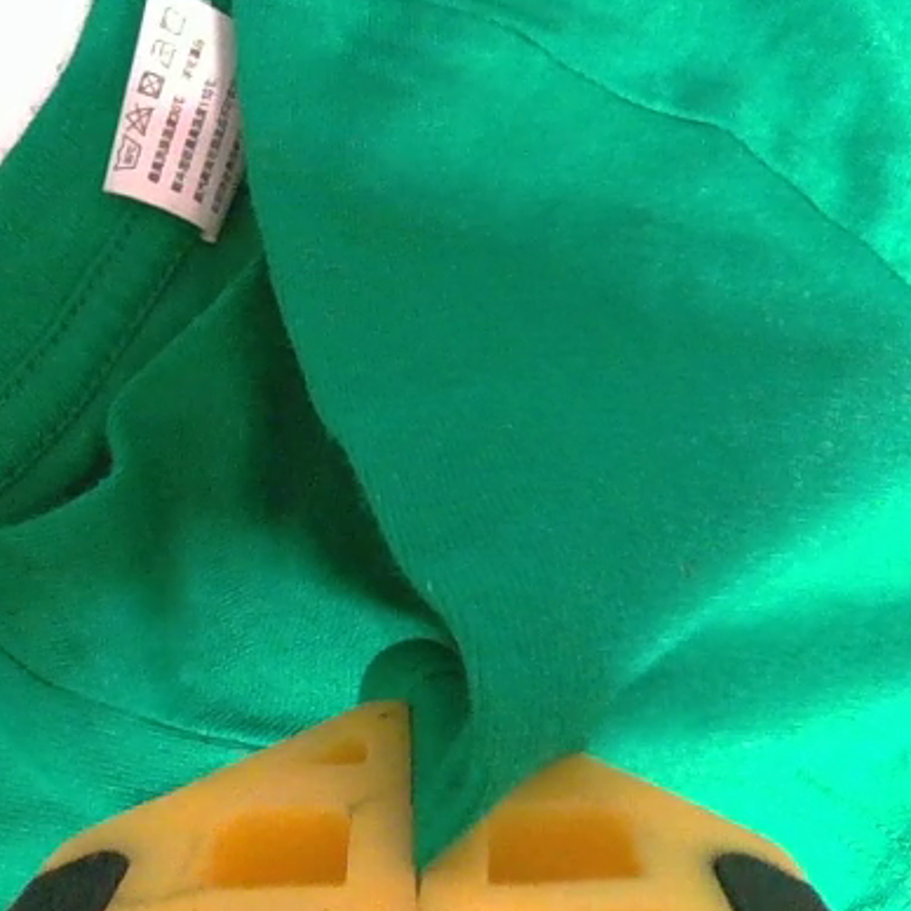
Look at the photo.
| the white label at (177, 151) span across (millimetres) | 17 |
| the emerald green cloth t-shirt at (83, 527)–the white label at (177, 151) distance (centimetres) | 5.4 |
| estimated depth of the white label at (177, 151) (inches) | 5.2 |
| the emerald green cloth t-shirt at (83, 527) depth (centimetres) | 12.6 |
